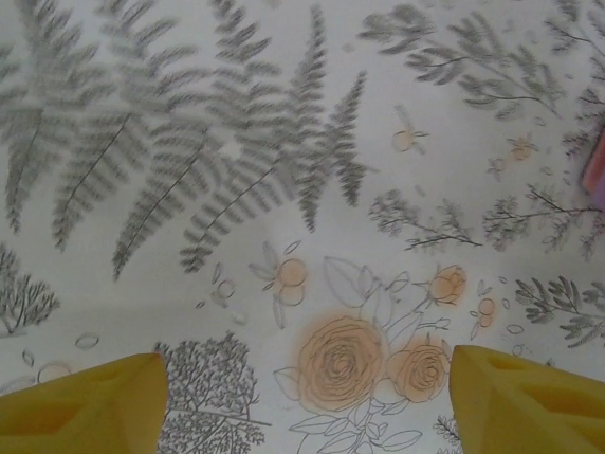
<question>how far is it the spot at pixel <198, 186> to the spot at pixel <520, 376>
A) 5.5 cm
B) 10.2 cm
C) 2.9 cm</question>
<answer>B</answer>
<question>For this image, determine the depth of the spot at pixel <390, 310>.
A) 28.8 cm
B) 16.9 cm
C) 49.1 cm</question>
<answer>B</answer>
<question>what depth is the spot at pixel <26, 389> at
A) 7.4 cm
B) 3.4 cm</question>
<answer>A</answer>
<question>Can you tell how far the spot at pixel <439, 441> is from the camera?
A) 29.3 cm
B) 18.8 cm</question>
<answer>B</answer>
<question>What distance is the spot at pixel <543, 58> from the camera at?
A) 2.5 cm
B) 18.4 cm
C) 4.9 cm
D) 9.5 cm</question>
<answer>B</answer>
